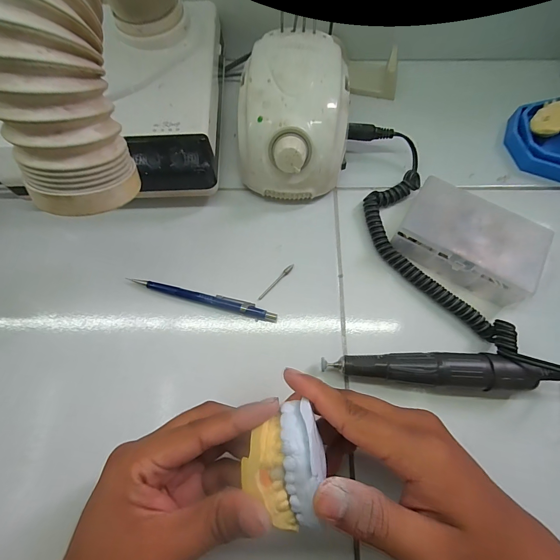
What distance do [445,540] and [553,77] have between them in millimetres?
506

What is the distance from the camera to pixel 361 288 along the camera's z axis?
0.285 m

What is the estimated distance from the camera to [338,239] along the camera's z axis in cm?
30.4

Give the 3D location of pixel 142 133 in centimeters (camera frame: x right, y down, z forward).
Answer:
(-11.5, -12.3, 25.9)

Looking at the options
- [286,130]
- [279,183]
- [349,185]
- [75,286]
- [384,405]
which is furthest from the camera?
[75,286]

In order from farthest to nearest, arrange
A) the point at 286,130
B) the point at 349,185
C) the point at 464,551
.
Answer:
the point at 349,185
the point at 286,130
the point at 464,551

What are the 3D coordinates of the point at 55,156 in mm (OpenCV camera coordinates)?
(-118, -65, 163)

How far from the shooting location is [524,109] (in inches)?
12.87

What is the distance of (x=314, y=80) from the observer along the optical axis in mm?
266

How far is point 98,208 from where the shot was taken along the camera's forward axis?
18.6cm

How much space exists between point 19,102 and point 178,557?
0.228m

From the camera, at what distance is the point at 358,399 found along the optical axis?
194mm

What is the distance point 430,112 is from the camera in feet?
1.294

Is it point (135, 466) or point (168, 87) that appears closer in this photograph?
point (135, 466)

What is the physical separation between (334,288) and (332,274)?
15 millimetres

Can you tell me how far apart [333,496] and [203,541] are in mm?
68

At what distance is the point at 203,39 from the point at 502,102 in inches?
13.82

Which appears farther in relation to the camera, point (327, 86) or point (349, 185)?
point (349, 185)

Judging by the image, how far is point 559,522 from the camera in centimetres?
22.2

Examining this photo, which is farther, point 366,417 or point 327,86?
point 327,86

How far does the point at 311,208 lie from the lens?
318 millimetres

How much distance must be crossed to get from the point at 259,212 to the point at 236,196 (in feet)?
0.094

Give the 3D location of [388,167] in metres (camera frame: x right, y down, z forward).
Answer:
(0.116, -0.120, 0.332)
